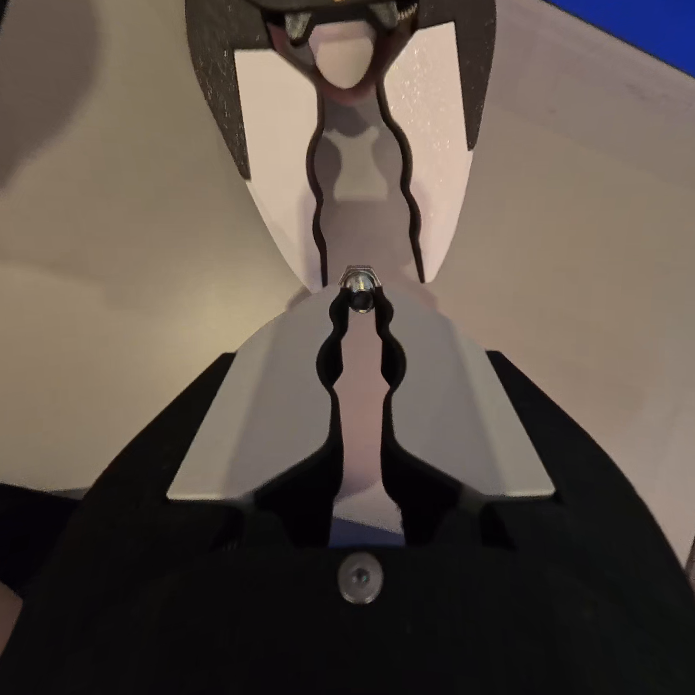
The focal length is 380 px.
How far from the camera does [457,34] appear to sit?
0.115 meters

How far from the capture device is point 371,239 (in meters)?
0.254

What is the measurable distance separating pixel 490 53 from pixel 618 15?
0.217 metres

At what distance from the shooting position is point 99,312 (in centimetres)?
24.2

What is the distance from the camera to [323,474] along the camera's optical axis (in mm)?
75

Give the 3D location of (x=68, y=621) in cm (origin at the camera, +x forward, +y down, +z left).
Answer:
(5.5, 3.5, 3.5)

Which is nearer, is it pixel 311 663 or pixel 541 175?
pixel 311 663

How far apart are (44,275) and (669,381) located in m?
0.451

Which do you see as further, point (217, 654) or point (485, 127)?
point (485, 127)

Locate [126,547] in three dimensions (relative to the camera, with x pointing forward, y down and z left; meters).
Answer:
(0.062, 0.029, 0.033)

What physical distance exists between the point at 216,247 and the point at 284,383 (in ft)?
0.603

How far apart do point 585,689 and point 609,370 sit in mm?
308

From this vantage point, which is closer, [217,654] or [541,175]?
[217,654]

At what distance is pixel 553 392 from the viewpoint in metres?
0.290

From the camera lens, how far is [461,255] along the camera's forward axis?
0.864 feet

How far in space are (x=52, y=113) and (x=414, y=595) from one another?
298 millimetres

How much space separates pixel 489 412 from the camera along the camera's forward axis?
3.15 inches

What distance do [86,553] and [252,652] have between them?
31 mm

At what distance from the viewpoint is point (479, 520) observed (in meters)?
0.065

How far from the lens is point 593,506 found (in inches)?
2.49

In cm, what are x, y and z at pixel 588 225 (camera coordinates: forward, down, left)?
(27.1, -9.3, -18.2)
